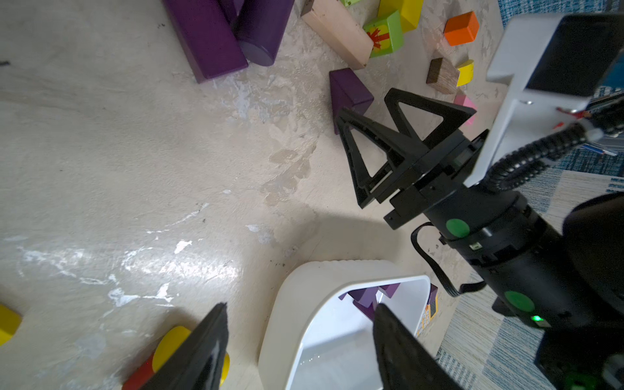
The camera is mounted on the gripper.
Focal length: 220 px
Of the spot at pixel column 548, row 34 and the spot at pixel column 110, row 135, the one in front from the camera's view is the spot at pixel column 548, row 34.
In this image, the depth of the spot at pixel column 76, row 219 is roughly 12.8 cm.
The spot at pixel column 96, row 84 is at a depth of 12.0 cm.
